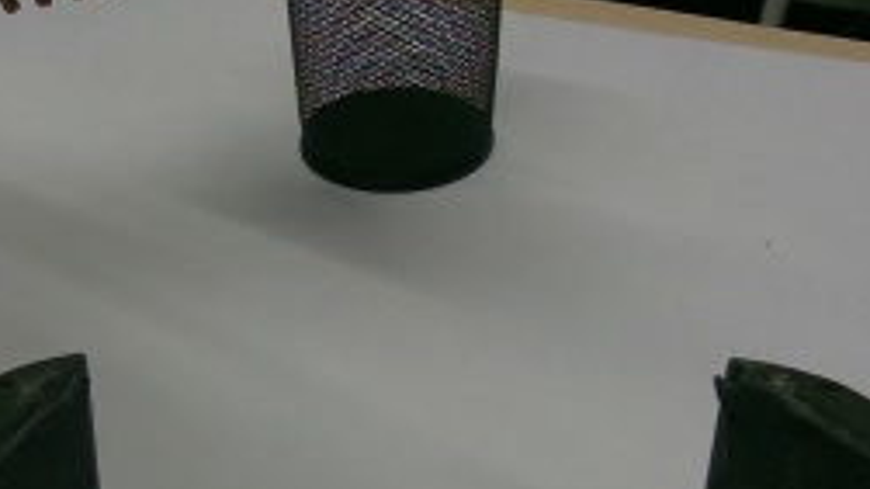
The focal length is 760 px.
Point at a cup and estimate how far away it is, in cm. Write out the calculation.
Position in the image: (393, 50)
Endpoints: (296, 62), (497, 62)
Size in pixels = 497 − 296 = 201 px
Physical size ≈ 7.6 cm
Distance from the camera = focal length × physical size ÷ size in pixels = 760 × 7.6 ÷ 201 = 28.7 cm
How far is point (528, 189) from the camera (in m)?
0.295
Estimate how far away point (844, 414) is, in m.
0.075
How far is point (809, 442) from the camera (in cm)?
7.6
